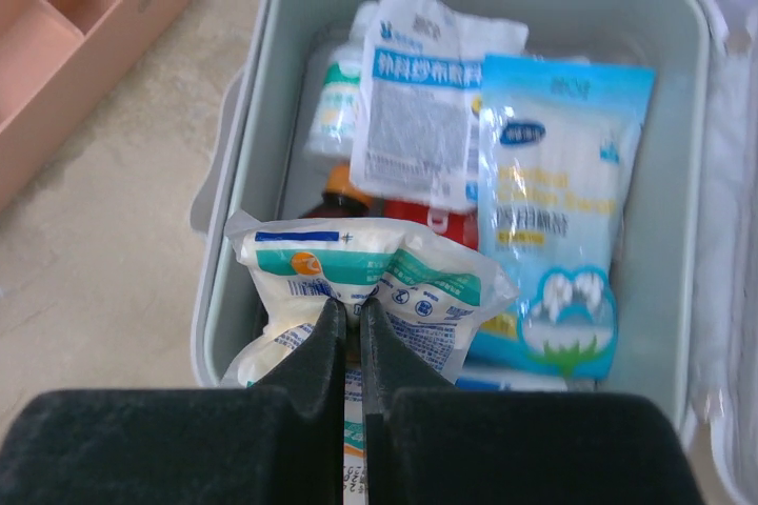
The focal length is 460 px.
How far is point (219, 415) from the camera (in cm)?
3.3
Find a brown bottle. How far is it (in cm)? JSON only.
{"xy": [341, 200], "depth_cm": 25.4}
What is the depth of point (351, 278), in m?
0.132
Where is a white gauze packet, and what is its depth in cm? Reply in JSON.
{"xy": [420, 105], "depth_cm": 24.8}
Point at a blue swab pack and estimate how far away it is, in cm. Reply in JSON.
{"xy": [557, 210], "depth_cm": 24.6}
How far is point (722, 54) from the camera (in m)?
0.215
